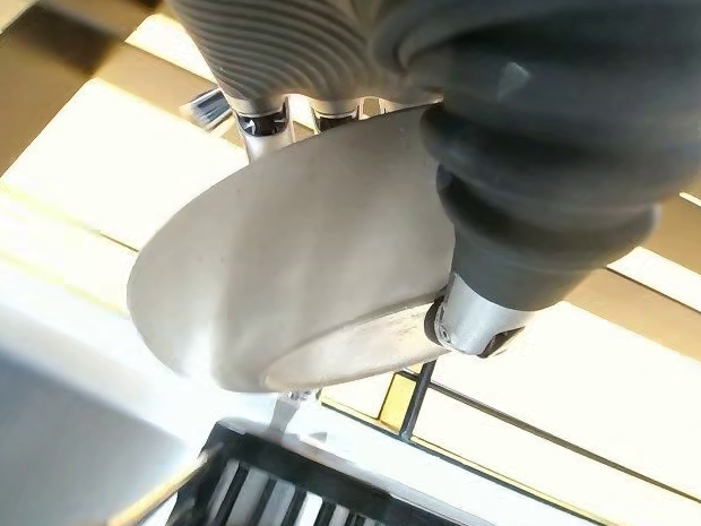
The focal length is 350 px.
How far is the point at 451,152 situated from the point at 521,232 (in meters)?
0.020

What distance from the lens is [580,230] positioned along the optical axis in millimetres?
63

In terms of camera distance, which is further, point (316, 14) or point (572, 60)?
point (316, 14)

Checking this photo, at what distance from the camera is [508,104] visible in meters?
0.052

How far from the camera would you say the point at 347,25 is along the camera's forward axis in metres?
0.069

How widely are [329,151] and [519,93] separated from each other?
0.184 ft

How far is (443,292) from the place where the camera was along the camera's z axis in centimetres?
10.7

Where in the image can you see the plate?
[299, 278]

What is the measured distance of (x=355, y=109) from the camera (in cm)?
11.4

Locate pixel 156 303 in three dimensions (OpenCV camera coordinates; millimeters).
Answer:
(-64, 14, 118)

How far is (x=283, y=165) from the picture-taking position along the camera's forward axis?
0.099m

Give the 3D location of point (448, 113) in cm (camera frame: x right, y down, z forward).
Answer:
(1.7, -2.6, 6.4)

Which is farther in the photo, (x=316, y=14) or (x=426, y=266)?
(x=426, y=266)

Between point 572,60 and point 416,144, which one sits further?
point 416,144

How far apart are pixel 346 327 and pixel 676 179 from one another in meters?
0.078

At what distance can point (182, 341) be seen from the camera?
0.400ft

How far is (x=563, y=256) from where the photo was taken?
66 millimetres

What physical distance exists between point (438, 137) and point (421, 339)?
0.314 feet
